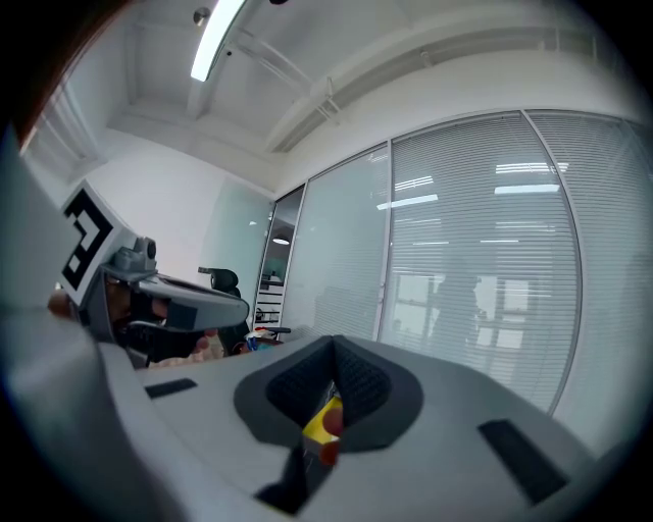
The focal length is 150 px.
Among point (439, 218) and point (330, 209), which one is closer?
point (439, 218)

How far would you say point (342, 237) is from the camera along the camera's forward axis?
3.985 ft

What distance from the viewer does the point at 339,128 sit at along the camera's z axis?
163.5cm

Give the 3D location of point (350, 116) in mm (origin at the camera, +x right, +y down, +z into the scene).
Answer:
(252, -1824, 1547)

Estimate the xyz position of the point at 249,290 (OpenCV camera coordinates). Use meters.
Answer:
(-1.225, 0.474, 2.133)

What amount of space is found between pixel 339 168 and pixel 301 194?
0.753m

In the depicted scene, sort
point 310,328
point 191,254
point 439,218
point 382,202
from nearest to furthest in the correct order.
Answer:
point 439,218 < point 382,202 < point 310,328 < point 191,254

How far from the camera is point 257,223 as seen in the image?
2.212 m

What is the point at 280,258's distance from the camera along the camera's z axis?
2470 millimetres

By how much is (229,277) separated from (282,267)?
1.381 meters

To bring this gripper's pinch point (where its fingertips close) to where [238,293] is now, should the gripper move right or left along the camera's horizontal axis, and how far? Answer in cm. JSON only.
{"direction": "left", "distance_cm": 81.2}

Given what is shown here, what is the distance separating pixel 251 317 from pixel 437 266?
7.951 ft

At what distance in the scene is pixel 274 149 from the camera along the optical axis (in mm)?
2400

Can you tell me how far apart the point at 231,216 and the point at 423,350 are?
2500 mm

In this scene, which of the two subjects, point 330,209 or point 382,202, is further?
point 330,209

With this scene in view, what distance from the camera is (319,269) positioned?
51.26 inches

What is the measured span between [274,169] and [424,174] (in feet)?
8.351

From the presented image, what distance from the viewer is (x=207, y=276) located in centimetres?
169.1

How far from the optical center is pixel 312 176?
5.652 ft

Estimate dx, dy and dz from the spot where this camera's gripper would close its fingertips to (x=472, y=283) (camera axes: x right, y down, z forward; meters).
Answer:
(0.685, 0.068, 0.467)

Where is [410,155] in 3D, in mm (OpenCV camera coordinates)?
(588, -762, 932)

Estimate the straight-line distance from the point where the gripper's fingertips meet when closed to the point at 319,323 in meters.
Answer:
1.162

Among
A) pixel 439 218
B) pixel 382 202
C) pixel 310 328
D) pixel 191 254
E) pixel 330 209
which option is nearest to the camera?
pixel 439 218

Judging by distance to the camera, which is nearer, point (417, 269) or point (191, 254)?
point (417, 269)

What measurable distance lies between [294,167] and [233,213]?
116.2 cm

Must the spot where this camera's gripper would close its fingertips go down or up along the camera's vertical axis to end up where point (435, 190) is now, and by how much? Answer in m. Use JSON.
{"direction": "up", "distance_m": 0.471}

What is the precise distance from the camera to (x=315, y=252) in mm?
1391
